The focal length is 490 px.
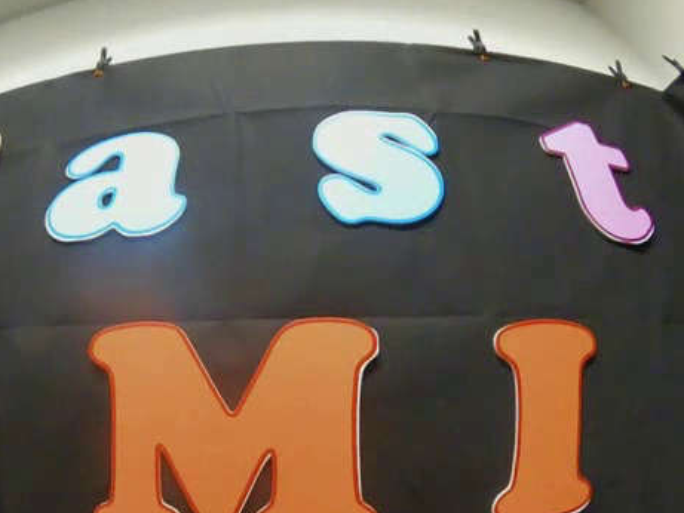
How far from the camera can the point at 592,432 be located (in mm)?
540

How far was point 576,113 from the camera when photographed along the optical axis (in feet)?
2.944

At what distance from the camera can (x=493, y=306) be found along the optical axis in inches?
23.52

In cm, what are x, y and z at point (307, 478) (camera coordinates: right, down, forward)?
(-3.2, 28.0, 47.8)

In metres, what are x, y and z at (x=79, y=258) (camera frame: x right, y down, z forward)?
(-0.357, -0.013, 0.589)

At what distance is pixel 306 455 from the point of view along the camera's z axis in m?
0.487

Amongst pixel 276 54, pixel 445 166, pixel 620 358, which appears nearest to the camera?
pixel 620 358

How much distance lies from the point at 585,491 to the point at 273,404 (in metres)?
0.445

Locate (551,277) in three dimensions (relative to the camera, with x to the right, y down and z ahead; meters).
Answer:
(0.298, 0.017, 0.633)

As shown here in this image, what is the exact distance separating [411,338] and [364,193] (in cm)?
24.9

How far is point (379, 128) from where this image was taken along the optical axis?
2.547 ft

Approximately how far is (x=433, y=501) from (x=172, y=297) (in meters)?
0.431

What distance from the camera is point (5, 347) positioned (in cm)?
51.0

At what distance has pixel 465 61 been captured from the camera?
92.4 cm

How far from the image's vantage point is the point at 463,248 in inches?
25.16

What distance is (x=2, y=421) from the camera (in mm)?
466

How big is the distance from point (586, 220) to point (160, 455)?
73.4 cm

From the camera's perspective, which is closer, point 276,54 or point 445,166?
point 445,166

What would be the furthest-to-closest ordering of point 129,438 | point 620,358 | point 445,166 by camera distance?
point 445,166, point 620,358, point 129,438

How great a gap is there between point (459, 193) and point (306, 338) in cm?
34.3

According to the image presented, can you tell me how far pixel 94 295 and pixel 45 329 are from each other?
0.279ft

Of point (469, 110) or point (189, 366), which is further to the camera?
point (469, 110)
